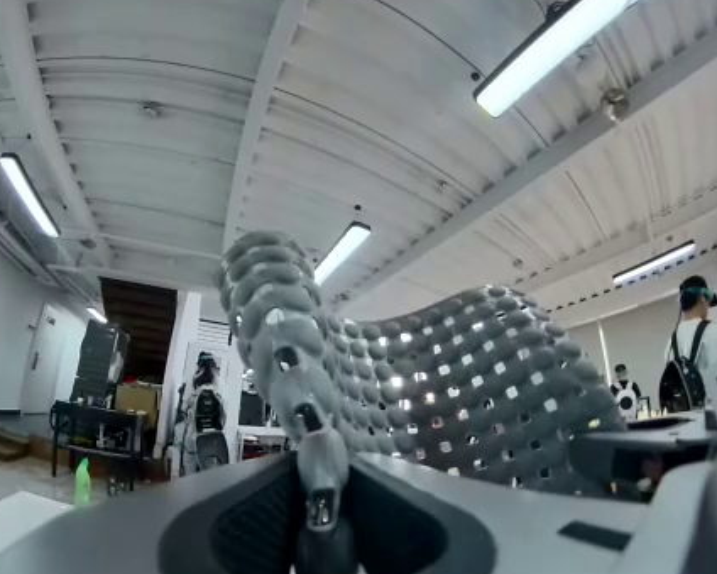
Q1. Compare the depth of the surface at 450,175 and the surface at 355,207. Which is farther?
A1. It would be the surface at 355,207.

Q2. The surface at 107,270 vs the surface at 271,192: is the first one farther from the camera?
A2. yes

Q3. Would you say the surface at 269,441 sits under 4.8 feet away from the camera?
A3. no

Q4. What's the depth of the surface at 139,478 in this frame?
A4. It's roughly 6 feet from the lens.

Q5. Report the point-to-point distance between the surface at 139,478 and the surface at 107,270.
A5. roughly 9 feet

